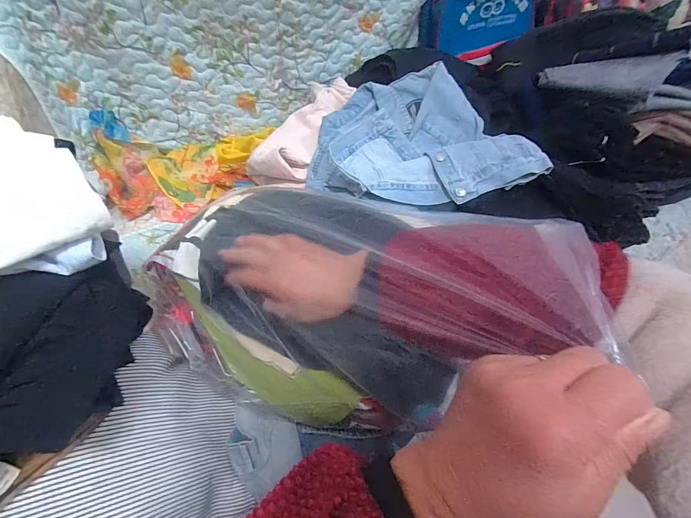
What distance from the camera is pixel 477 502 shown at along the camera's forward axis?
0.539 feet

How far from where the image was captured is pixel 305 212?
1.331ft

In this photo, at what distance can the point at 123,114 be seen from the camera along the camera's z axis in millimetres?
677

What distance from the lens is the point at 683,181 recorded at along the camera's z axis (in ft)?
2.57

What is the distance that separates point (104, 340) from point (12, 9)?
0.56 meters

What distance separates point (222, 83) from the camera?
720 mm

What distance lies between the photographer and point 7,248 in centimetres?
23.9

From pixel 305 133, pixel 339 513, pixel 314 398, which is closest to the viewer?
pixel 339 513

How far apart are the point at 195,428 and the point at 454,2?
0.89 metres

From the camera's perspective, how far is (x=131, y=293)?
0.34 m

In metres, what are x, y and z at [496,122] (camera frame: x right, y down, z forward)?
(0.334, -0.303, 0.795)

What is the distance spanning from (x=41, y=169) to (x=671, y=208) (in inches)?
43.14

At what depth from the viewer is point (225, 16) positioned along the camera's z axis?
25.31 inches

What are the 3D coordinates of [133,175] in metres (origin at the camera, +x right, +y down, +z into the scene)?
(-0.402, -0.159, 0.682)

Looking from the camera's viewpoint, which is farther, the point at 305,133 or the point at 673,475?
the point at 305,133

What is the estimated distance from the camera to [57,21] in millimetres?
557

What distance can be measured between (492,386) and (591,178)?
60.9 centimetres

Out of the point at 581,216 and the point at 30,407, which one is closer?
the point at 30,407

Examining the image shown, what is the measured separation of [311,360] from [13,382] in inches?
9.09

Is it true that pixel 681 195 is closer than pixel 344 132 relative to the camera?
No

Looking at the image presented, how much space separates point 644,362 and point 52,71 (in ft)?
2.72

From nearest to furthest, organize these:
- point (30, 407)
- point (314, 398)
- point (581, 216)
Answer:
point (30, 407) → point (314, 398) → point (581, 216)

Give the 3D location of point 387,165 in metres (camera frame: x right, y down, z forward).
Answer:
(0.081, -0.177, 0.681)
